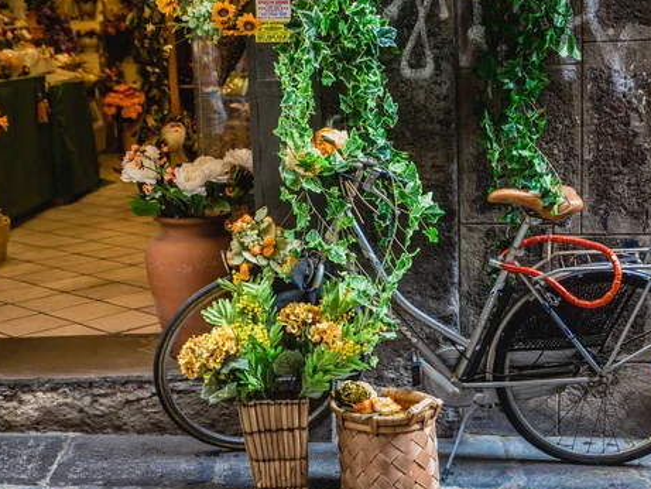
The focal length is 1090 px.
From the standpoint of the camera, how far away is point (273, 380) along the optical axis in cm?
464

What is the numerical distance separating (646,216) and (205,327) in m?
2.21

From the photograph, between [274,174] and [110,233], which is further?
[110,233]

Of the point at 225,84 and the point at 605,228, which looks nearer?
the point at 605,228

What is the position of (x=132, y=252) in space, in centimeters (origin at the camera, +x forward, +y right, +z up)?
(864, -152, -6)

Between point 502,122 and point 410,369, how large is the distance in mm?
1266

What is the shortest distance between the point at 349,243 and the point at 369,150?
41 cm

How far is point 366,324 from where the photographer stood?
4.64m

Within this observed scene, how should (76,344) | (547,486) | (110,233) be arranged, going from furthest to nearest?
(110,233) > (76,344) > (547,486)

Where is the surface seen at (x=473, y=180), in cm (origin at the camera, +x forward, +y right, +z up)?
(519, 71, 31)

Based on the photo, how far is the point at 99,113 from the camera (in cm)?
1485

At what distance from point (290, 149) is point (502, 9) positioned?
4.04 ft

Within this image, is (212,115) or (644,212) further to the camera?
(212,115)

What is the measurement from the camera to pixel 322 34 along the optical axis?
4.53 metres

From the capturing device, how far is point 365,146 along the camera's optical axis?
15.7 ft

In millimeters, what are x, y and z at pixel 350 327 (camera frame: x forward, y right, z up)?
(4564, 106, -346)

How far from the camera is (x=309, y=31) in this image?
177 inches

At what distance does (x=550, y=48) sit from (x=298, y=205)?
4.42ft

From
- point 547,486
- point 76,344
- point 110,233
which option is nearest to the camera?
point 547,486

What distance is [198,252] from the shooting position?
217 inches

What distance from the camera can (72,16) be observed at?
51.6 ft

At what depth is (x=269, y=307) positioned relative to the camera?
4701 millimetres

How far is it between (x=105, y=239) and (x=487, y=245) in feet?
15.7
